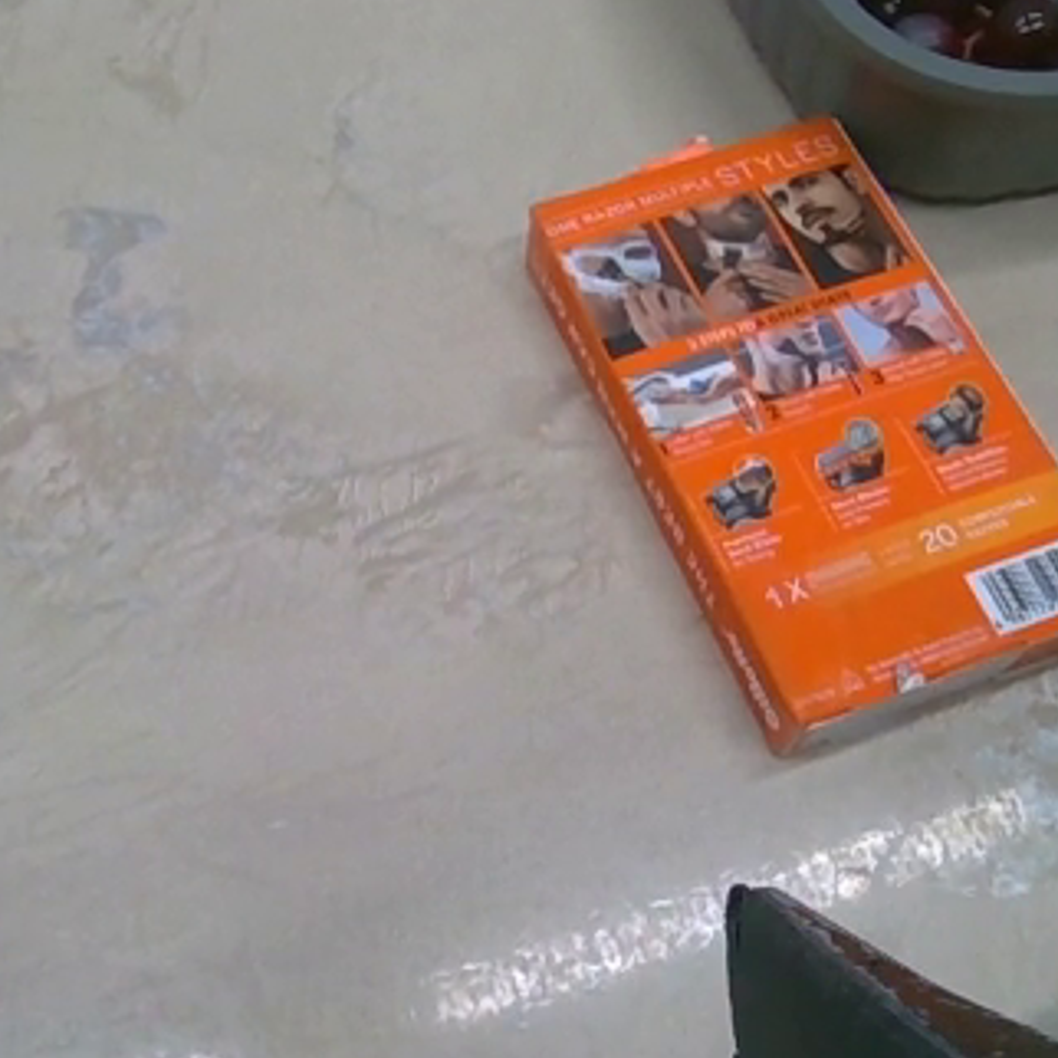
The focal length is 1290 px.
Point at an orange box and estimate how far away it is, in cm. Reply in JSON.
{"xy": [892, 550], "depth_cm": 32.8}
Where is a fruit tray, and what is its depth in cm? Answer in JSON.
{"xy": [957, 133], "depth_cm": 35.9}
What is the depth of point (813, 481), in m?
0.336
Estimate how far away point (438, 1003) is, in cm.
31.2
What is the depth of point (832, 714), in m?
0.313
